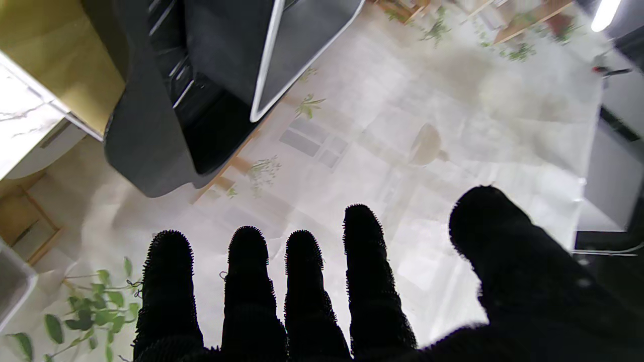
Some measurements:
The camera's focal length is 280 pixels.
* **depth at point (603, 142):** 157.8cm.
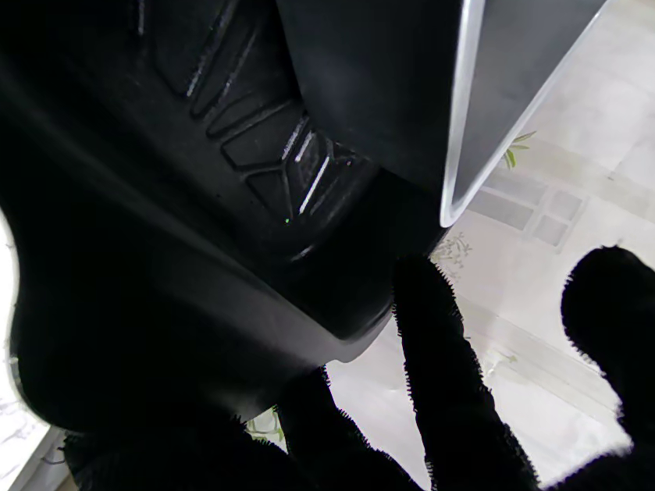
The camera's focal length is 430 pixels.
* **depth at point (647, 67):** 60.6cm.
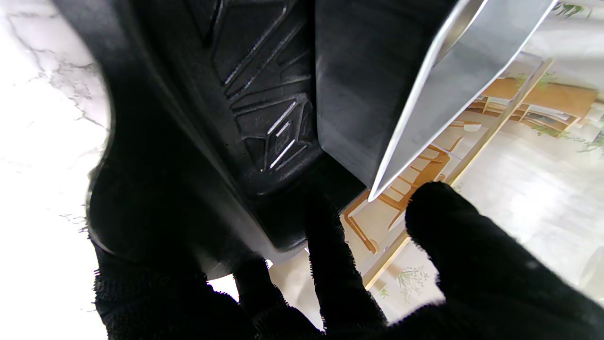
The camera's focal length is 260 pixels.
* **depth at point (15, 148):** 14.7cm.
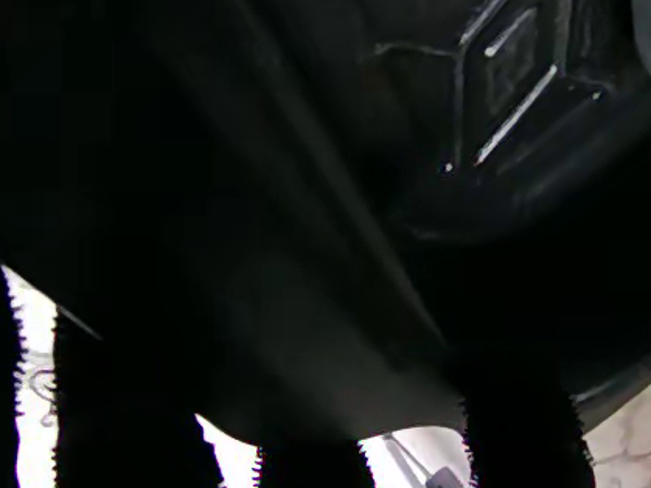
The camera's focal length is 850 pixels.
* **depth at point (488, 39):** 15.3cm.
